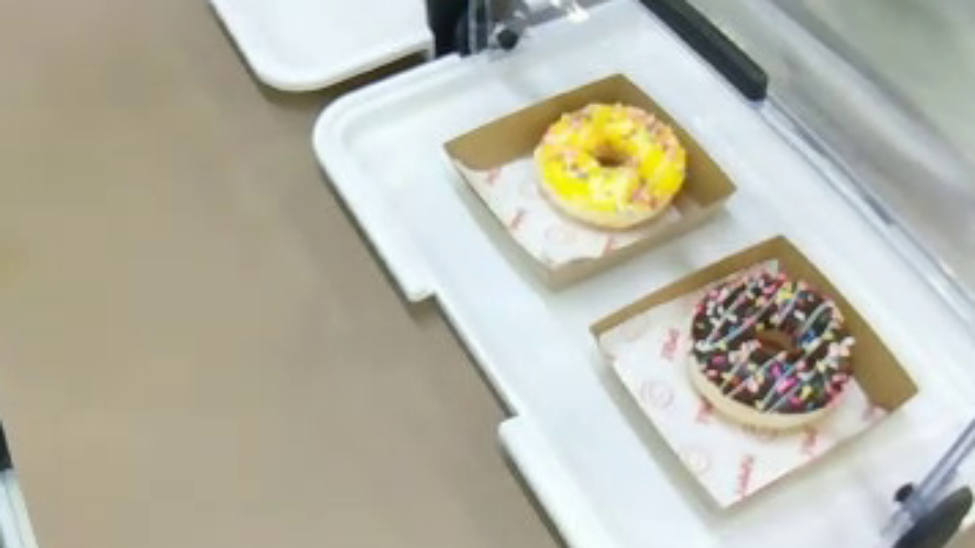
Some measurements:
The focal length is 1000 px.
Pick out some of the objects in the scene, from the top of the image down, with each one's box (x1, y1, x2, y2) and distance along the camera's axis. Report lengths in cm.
brown cardboard box: [446, 74, 734, 288]; 59.8 cm
yellow donut: [534, 104, 687, 230]; 62.1 cm
brown cardboard box: [592, 236, 917, 507]; 51.6 cm
chocolate sprinkle donut: [690, 266, 854, 419]; 52.0 cm

